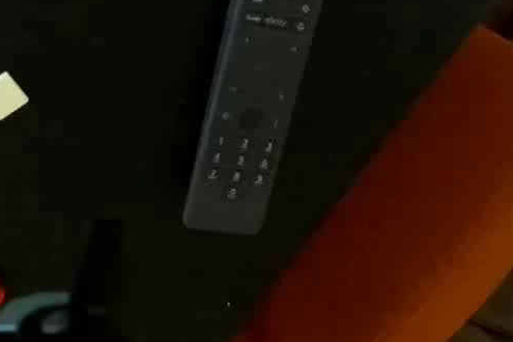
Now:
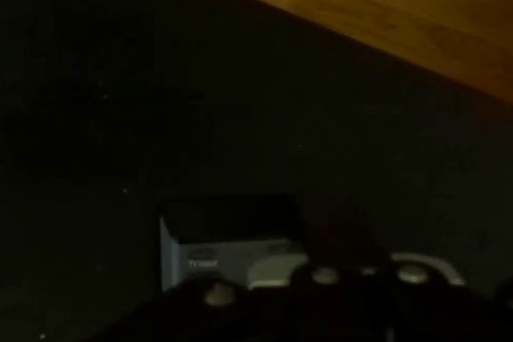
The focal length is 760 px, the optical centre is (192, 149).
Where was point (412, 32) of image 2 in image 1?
out of view
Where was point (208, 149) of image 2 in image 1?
out of view
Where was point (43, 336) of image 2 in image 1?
out of view
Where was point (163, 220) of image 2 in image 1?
out of view
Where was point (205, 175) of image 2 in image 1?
out of view
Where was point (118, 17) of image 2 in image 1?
out of view
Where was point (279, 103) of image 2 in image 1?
out of view
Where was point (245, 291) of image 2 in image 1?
on the gripper
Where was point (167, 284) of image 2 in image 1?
out of view
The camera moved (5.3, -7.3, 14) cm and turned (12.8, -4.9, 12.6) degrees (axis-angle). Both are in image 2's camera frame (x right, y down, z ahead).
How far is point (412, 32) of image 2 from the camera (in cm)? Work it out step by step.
Same point in image 1: out of view, so can't triangulate
Depth by eye ≈ 126.7 cm
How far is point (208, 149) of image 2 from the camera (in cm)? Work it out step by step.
Same point in image 1: out of view, so can't triangulate
Depth by eye ≈ 24.1 cm
